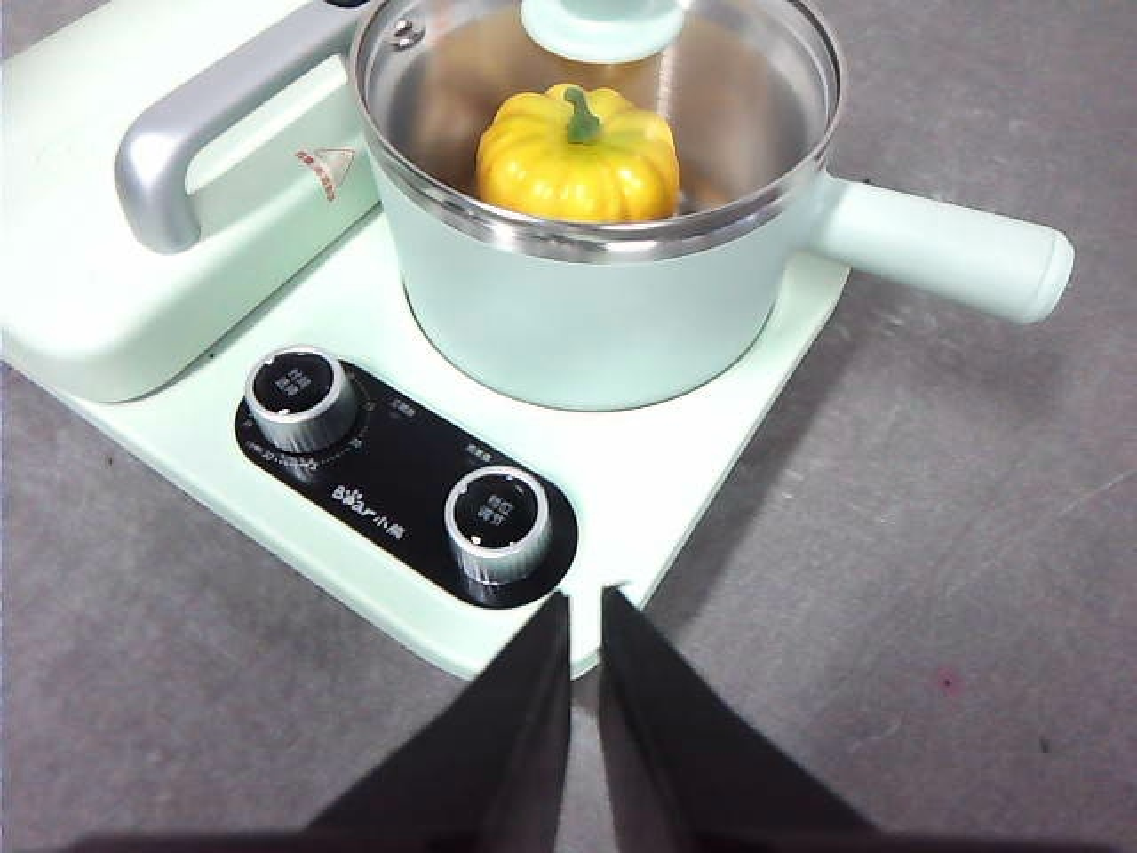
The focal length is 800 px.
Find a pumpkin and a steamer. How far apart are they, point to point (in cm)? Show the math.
Pumpkin: pixel (578, 155), depth ~ 29.3 cm
Steamer: pixel (604, 310), depth ~ 24.5 cm
Offset in the image plane ~ 6.4 cm
Depth offset = 29.3 - 24.5 = 4.8 cm
Total distance = sqrt(offset in the image plane**2 + depth offset**2) = sqrt(6.4**2 + 4.8**2) = 8.0 cm
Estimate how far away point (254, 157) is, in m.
0.307
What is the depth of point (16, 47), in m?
0.499
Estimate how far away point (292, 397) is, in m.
0.270
